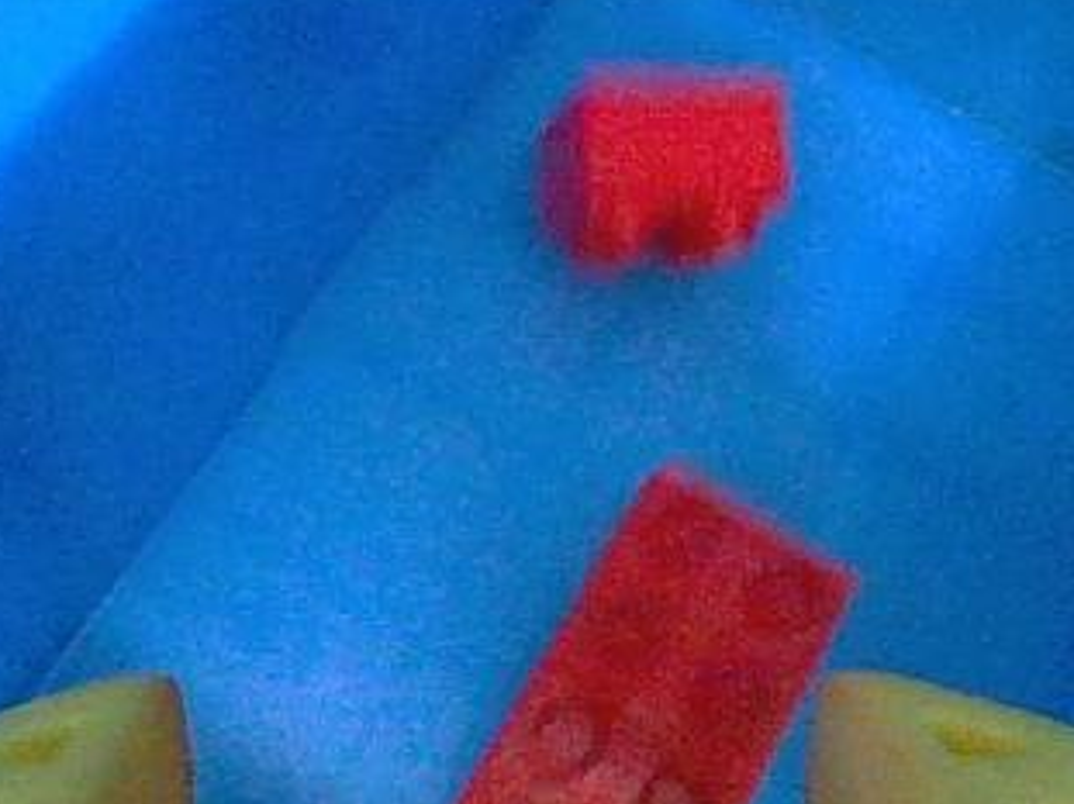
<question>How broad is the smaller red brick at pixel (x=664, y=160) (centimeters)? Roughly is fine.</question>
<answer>4 centimeters</answer>
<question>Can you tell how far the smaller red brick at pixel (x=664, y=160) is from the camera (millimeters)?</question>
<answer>211 millimeters</answer>
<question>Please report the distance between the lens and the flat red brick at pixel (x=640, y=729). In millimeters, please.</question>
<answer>174 millimeters</answer>
